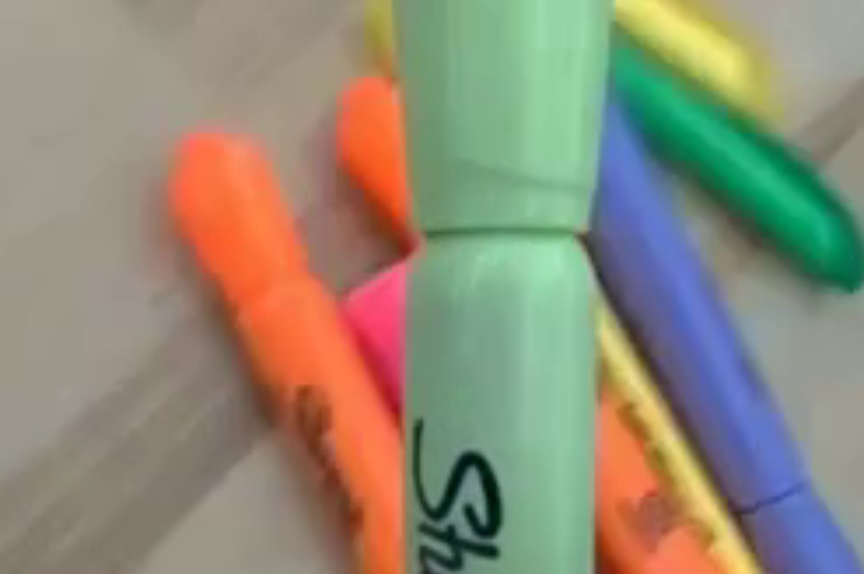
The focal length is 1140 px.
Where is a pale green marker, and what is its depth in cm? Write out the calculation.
Pixel: (494, 316)
Edges: (407, 477), (593, 478)
Span in the image = sqrt((593 - 407)^2 + (478 - 477)^2) = 186 px
Real span: about 1.6 cm
Distance from the camera = focal length * real span / span in the image = 1140 * 1.6 / 186 = 9.8 cm
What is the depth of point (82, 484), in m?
0.196
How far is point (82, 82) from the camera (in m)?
0.202
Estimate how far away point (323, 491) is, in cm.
20.2
